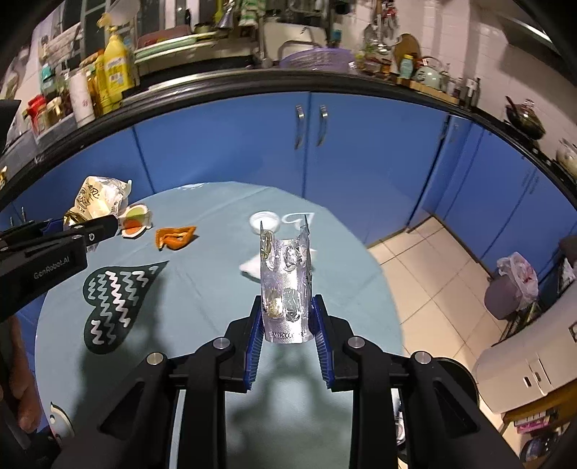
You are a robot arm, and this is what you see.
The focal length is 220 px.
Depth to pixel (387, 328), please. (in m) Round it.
0.21
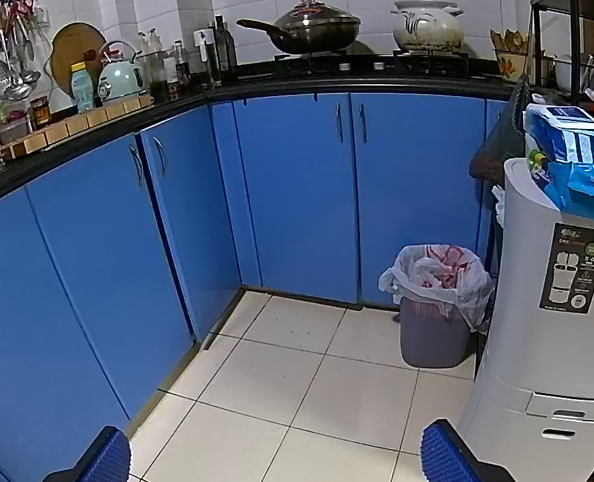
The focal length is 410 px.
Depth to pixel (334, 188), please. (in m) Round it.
1.24
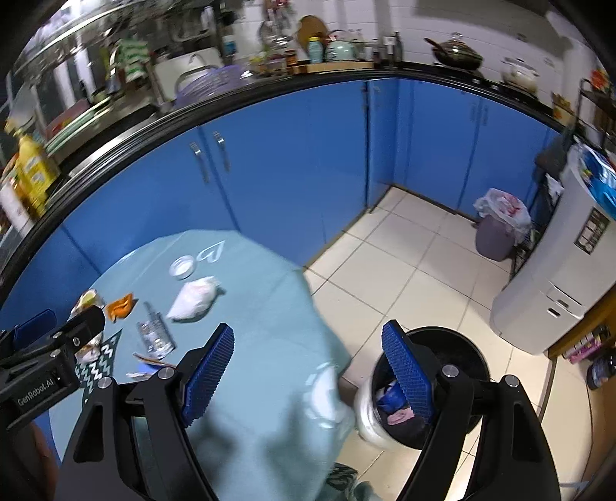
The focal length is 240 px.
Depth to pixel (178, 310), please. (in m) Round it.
0.27
